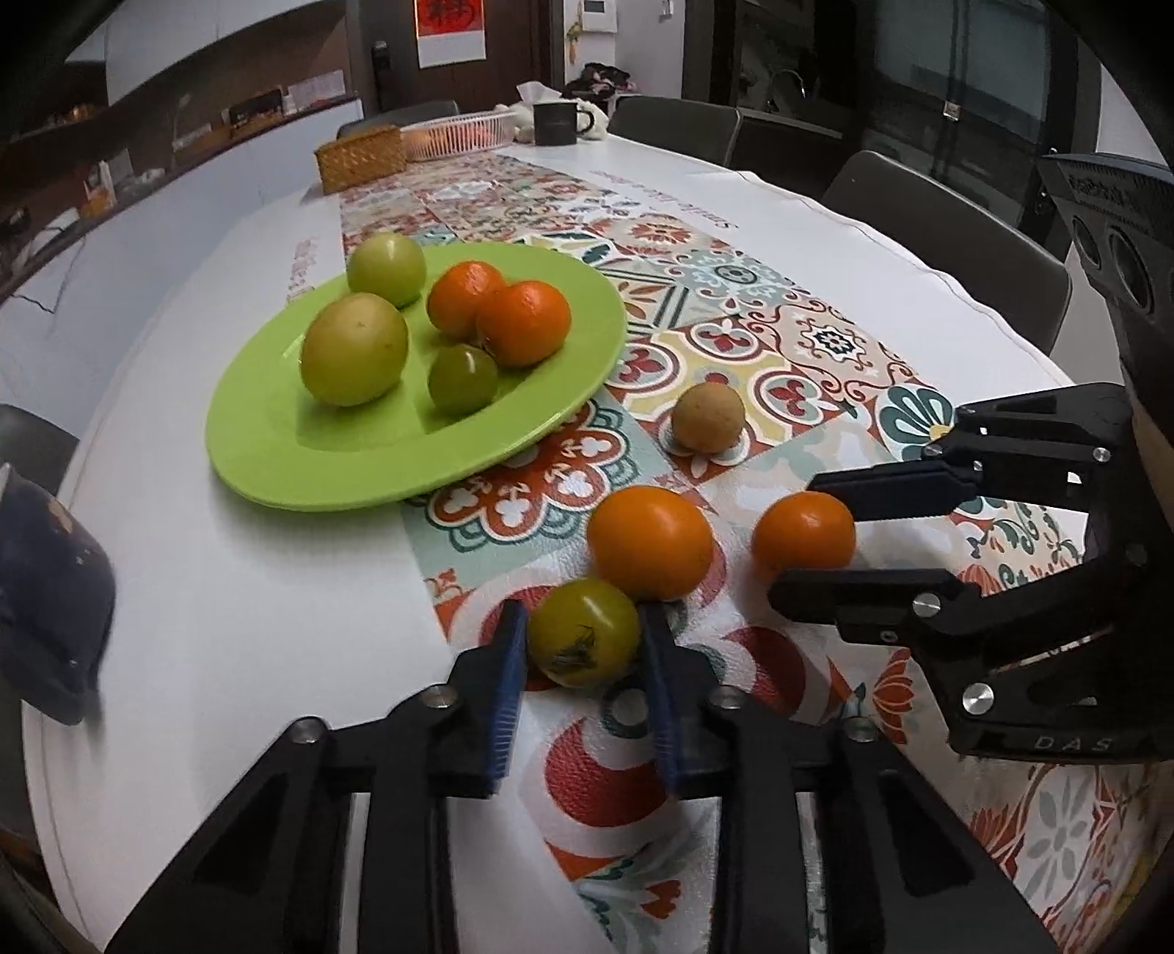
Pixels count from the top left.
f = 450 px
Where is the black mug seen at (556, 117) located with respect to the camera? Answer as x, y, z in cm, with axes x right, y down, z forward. -4.8, -71.8, 62.4
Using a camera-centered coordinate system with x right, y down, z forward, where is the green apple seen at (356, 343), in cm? -8.9, -6.2, 15.5
